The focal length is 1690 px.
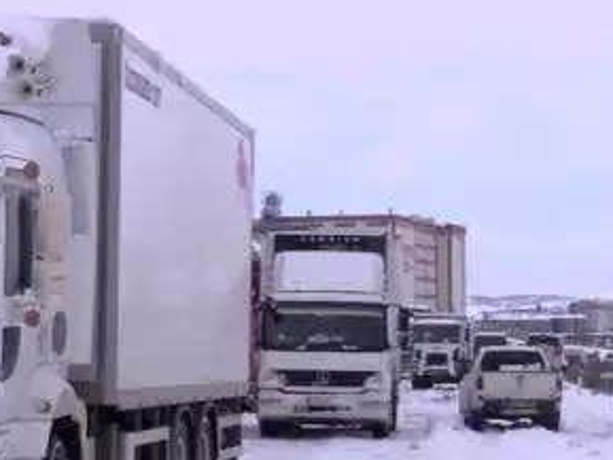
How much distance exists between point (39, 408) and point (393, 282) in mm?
20794

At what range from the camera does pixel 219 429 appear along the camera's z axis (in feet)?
57.7

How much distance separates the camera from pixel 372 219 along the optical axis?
2067 inches

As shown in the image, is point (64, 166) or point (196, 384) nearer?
point (64, 166)

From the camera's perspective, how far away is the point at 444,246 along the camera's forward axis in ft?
196

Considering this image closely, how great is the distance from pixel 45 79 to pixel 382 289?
19450 mm

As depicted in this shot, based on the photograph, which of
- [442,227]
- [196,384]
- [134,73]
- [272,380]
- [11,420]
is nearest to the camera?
[11,420]

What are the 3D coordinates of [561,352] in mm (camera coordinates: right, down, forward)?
(8703, 4211, 58055)

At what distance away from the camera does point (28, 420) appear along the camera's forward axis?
10890 millimetres

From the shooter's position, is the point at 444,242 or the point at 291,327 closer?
the point at 291,327

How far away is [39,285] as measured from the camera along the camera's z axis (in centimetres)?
1111

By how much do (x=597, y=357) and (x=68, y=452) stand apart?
69714 mm

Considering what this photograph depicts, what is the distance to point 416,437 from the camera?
3171 centimetres

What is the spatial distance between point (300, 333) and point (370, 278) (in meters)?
1.71

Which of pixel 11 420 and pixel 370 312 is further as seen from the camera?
pixel 370 312

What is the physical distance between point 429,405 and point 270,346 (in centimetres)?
1931

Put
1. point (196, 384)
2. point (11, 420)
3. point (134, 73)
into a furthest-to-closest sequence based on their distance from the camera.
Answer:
1. point (196, 384)
2. point (134, 73)
3. point (11, 420)

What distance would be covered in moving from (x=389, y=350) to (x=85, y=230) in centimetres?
1910

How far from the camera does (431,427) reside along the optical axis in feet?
118

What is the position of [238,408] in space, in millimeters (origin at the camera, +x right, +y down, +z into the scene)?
(-752, 1976, 18711)

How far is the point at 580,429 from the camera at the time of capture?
34363mm

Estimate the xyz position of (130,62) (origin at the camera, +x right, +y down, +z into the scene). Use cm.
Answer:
(-131, -125, 1259)

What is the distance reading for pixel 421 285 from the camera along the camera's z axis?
57.4 m
